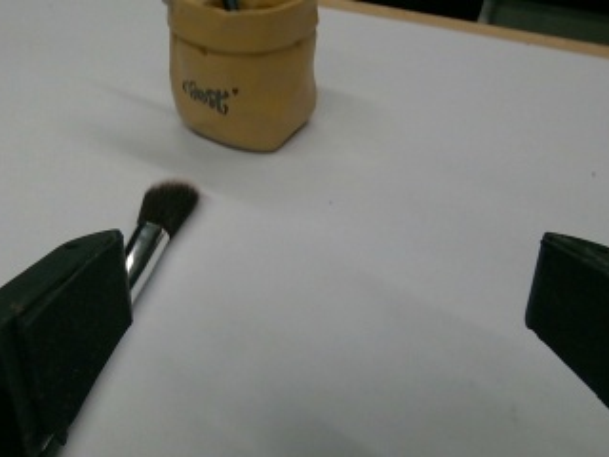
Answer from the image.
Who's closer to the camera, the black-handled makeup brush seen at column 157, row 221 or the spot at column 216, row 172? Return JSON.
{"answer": "black-handled makeup brush seen at column 157, row 221"}
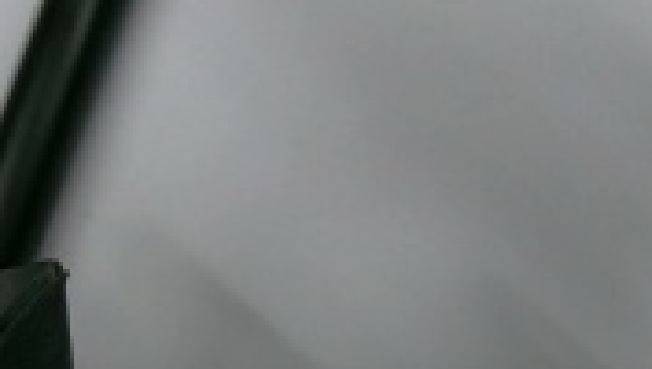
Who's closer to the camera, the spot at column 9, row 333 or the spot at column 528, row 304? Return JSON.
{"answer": "spot at column 9, row 333"}
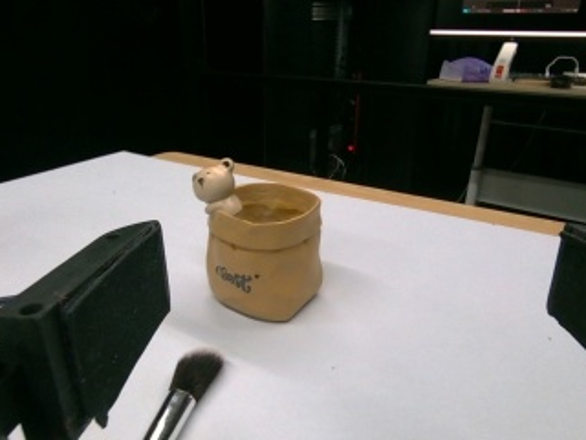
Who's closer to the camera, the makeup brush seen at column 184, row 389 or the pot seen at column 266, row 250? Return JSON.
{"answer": "makeup brush"}
